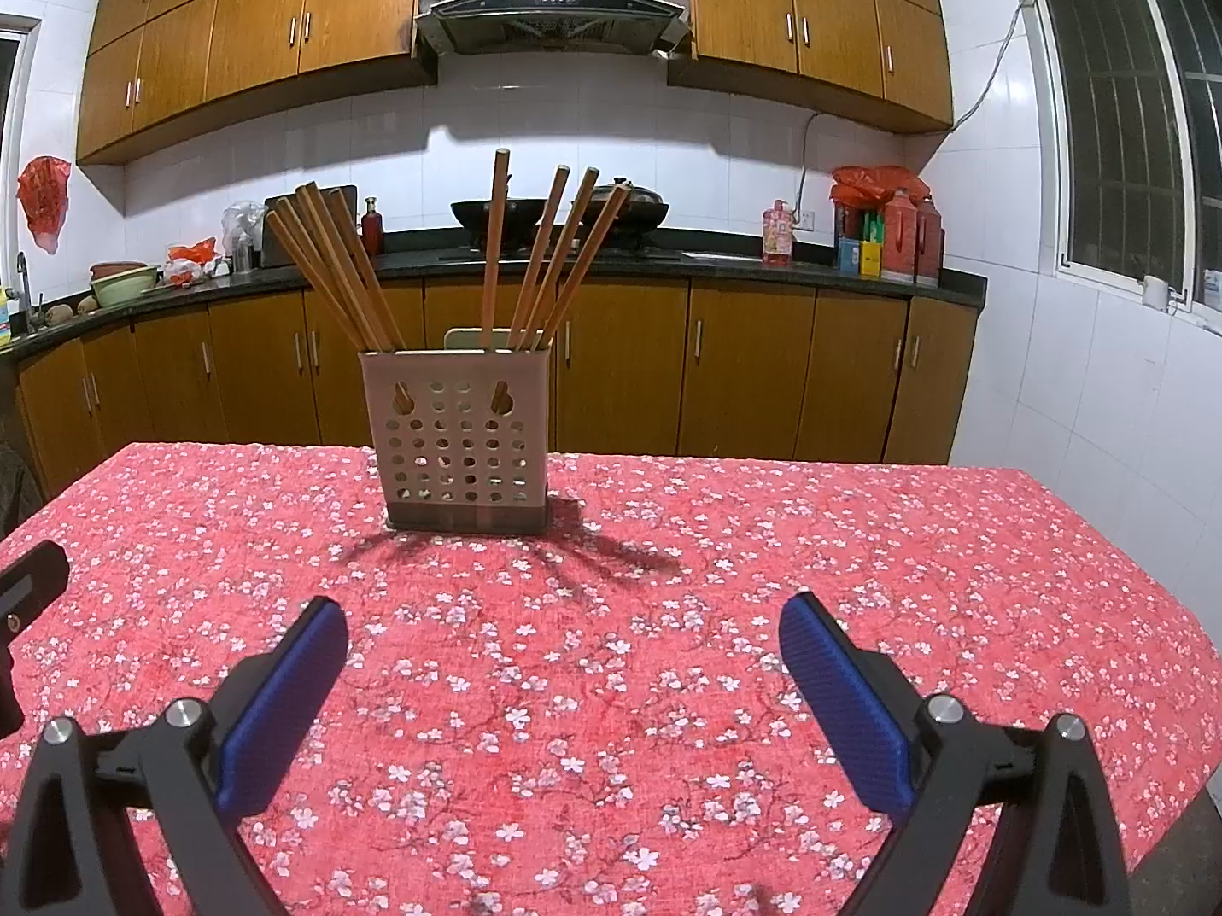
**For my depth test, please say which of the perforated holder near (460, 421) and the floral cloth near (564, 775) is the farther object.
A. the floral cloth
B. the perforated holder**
B. the perforated holder

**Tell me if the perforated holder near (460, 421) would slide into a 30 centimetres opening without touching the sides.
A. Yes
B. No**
A. Yes

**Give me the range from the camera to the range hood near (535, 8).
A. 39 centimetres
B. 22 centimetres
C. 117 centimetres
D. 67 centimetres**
C. 117 centimetres

